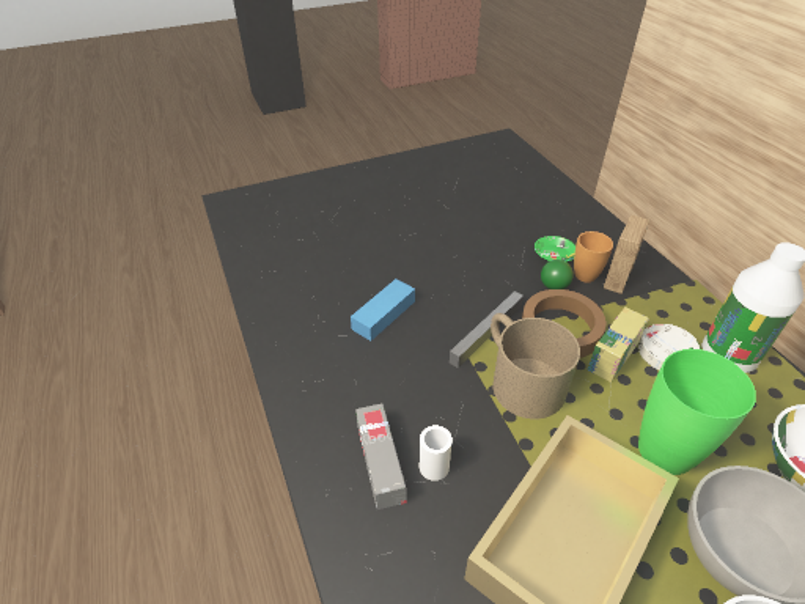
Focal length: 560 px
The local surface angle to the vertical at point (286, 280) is 90°.
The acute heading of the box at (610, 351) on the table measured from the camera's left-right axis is 51°.
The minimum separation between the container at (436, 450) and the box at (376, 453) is 2.3 centimeters.
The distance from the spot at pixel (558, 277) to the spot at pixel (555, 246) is 11.2 centimeters.
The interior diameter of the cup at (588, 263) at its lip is 4.3 centimeters.
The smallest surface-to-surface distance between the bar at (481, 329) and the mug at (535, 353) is 1.1 centimeters.
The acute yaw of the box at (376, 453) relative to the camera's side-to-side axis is 76°.
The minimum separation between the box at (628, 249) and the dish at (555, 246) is 5.2 centimeters.
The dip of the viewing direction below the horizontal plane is 44°.
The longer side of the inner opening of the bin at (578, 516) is 16.6 centimeters.
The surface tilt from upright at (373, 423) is 90°.
